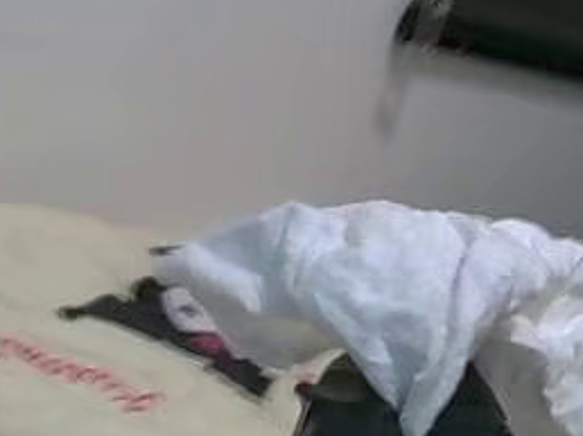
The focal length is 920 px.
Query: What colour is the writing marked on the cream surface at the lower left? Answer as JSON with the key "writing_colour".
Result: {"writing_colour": "red"}
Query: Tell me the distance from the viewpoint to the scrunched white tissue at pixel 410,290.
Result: 0.094 m or so.
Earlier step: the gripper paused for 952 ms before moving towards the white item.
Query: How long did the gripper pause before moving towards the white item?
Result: The gripper paused for 952 ms.
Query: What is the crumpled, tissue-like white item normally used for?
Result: Wiping or cleaning
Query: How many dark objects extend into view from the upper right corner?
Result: Just one
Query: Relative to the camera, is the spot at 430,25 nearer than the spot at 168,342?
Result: No.
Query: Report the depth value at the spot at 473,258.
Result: Approximately 0.098 m.
